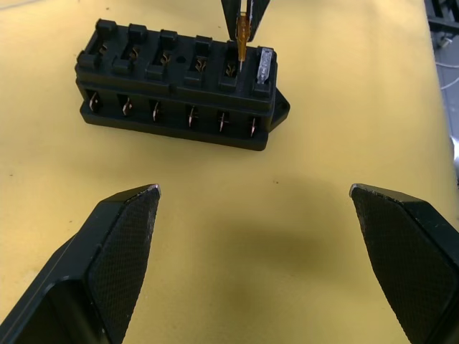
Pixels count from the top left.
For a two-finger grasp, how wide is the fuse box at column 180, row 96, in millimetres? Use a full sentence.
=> The true width of the fuse box at column 180, row 96 is 48mm.
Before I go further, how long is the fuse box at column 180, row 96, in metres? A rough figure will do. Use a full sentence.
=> The overall length of the fuse box at column 180, row 96 works out to 0.10m.
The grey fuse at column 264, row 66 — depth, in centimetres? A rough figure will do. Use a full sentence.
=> From the viewpoint of this photo, the grey fuse at column 264, row 66 is 13cm away.
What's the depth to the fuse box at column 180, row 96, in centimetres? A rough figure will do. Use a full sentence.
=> From the lens, the fuse box at column 180, row 96 is about 12cm away.
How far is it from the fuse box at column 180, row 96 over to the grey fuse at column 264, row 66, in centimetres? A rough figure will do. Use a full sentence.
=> Taking depth into account, the fuse box at column 180, row 96 and the grey fuse at column 264, row 66 are 4cm apart.
